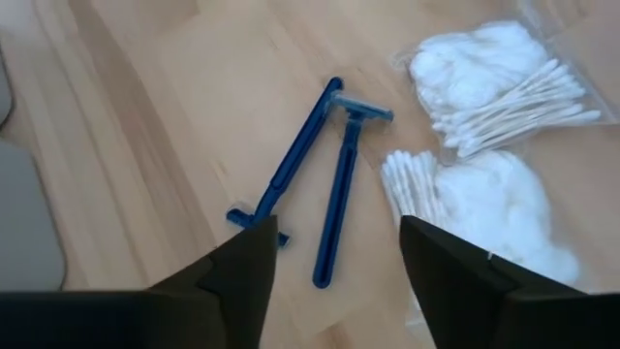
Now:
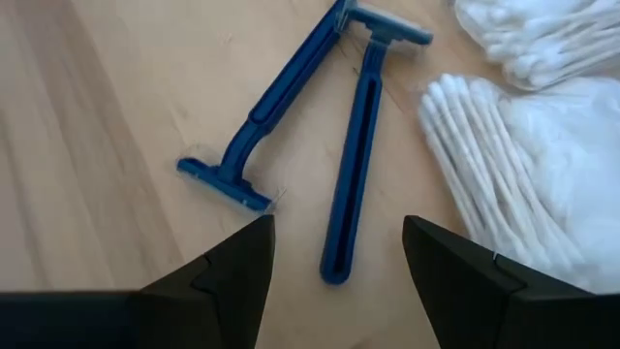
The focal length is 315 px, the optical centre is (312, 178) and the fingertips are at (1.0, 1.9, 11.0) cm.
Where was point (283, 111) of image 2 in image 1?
[291, 178]
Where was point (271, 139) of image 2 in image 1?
[285, 195]
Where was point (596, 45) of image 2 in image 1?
[503, 127]
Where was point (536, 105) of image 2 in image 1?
[456, 173]
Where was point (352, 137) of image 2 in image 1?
[335, 189]
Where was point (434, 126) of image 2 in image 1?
[389, 184]
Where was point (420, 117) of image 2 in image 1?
[381, 177]
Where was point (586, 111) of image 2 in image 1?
[486, 181]
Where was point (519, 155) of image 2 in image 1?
[440, 209]
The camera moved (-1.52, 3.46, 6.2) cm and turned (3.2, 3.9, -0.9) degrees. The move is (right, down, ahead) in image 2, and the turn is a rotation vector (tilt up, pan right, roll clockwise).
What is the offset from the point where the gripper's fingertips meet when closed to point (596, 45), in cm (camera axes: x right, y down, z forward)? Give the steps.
Match in image 1: (503, 127)
Lens distortion: small
Without the rotation = (503, 127) rotated by (-3.2, -3.9, 0.9) degrees = (474, 149)
Parallax in x = 474 - 596 = -122 px
Pixels from centre = 474 - 312 = 162 px
Depth = (focal length * move right - pixels from centre * move ahead) / parallax = (315 * (-1.52) - 162 * 6.2) / (-122) = (-478.8 - 1004.4) / (-122) = -1483.2 / (-122) = 12.2 cm
Right of the camera = (x - centre x) * depth / focal length = (596 - 312) * 12.2 / 315 = 11.0 cm
Down from the camera = (y - centre y) * depth / focal length = (45 - 178) * 12.2 / 315 = -5.2 cm
Offset = (right, down, depth) - fingertips = (11.0, -5.2, 12.2) - (1.0, 1.9, 11.0) = (10.0, -7.1, 1.2) cm
If I closed now, would that point be between the fingertips? no
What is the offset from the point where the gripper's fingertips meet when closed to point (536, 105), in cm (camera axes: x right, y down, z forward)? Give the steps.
Match in image 1: (456, 173)
Lens distortion: small
Without the rotation = (456, 173) rotated by (-3.2, -3.9, 0.9) degrees = (431, 193)
Parallax in x = 431 - 536 = -105 px
Pixels from centre = 431 - 312 = 119 px
Depth = (focal length * move right - pixels from centre * move ahead) / parallax = (315 * (-1.52) - 119 * 6.2) / (-105) = (-478.8 - 737.8) / (-105) = -1216.6 / (-105) = 11.6 cm
Right of the camera = (x - centre x) * depth / focal length = (536 - 312) * 11.6 / 315 = 8.2 cm
Down from the camera = (y - centre y) * depth / focal length = (105 - 178) * 11.6 / 315 = -2.7 cm
Offset = (right, down, depth) - fingertips = (8.2, -2.7, 11.6) - (1.0, 1.9, 11.0) = (7.2, -4.6, 0.6) cm
If I closed now, would that point be between the fingertips? no
